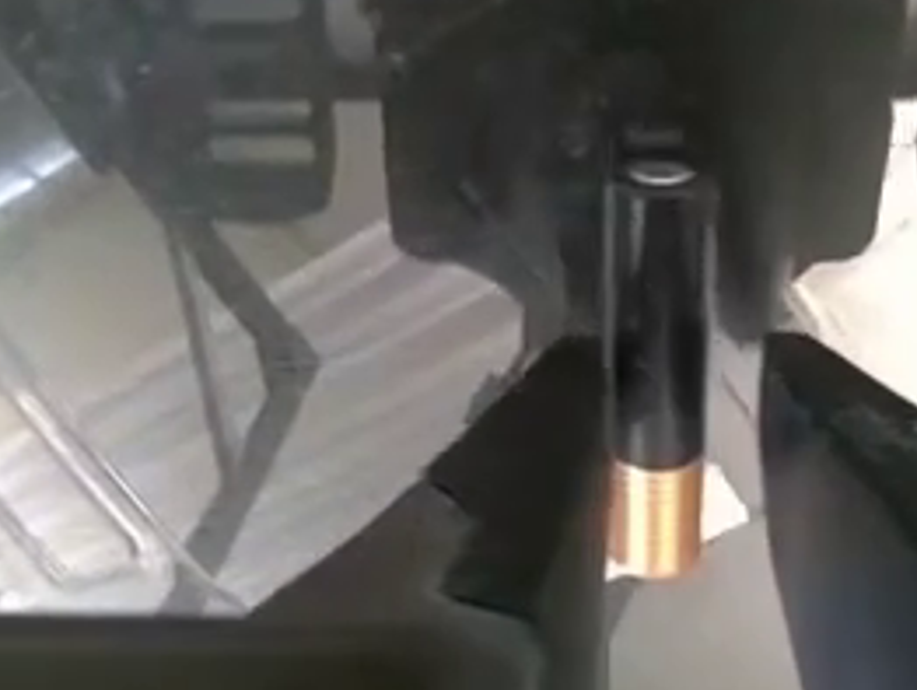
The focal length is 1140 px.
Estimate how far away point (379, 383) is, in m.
0.121
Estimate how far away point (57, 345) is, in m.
0.121
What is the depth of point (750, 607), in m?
0.131
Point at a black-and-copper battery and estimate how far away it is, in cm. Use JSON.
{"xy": [659, 190], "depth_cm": 9.8}
